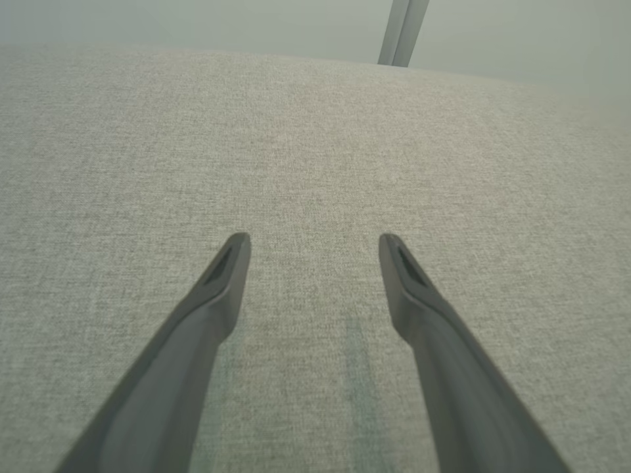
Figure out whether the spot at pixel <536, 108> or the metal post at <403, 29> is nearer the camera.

The spot at pixel <536, 108> is in front.

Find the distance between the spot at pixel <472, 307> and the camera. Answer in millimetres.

143 millimetres, roughly.

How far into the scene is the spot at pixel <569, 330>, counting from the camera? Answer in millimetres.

143 millimetres, roughly.

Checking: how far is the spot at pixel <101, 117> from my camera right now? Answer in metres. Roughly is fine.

Maybe 0.20 metres.

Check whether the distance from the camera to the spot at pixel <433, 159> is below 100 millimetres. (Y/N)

N

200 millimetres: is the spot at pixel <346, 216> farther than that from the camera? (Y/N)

N

